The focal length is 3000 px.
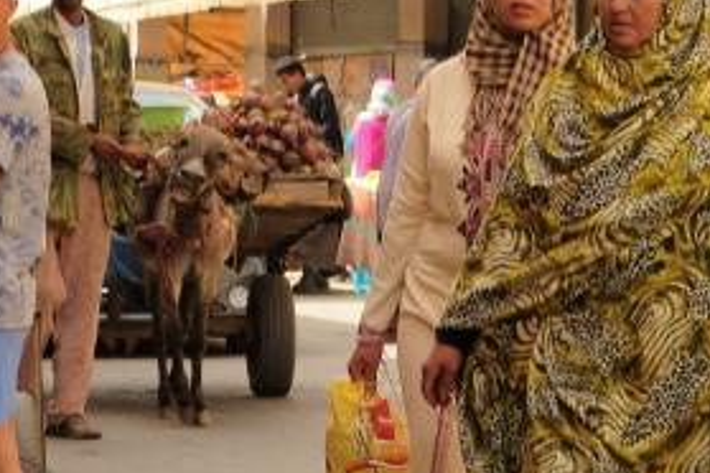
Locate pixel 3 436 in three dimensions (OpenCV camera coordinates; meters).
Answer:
(-0.91, 0.52, 7.81)

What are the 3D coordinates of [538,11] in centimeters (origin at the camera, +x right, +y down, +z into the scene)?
(42, -52, 694)

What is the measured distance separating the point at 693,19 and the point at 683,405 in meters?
0.84

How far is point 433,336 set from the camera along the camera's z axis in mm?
7015

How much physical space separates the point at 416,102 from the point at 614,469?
121 centimetres

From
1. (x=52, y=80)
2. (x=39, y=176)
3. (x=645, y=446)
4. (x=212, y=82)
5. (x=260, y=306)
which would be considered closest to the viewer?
(x=645, y=446)

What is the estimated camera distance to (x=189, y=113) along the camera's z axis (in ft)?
62.1

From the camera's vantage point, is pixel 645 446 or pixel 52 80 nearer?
pixel 645 446

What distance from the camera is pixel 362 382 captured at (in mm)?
7166

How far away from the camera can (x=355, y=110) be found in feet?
111

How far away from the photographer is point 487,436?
21.9ft

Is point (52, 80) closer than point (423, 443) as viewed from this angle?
No

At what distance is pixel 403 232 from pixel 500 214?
63 centimetres

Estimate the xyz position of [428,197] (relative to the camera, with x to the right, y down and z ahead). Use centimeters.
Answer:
(18, -9, 712)

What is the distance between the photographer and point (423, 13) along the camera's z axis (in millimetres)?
31525

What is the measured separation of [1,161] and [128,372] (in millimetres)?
9632

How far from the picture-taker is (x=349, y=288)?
26732 mm

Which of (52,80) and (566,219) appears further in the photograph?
(52,80)

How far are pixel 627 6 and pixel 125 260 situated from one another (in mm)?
9833

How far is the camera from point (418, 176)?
713 cm

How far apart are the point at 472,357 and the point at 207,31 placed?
32.7 meters

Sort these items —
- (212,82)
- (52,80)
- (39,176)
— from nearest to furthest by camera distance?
(39,176), (52,80), (212,82)

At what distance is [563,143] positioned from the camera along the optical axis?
6.46 metres
